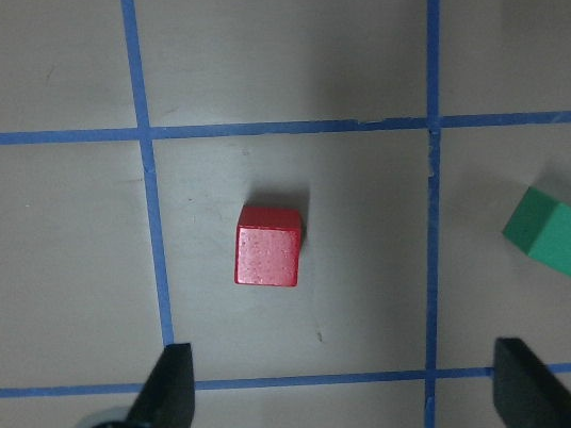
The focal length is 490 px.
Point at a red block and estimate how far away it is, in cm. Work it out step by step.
Position in the image: (268, 231)
Endpoints: (266, 284), (270, 207)
Apparent span = sqrt((270 - 266)^2 + (284 - 207)^2) = 77 px
Physical span: about 6.4 cm
Depth = focal length * physical span / apparent span = 490 * 6.4 / 77 = 40.7 cm
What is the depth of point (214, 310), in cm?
44.5
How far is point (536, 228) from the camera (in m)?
0.388
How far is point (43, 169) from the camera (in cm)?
41.0
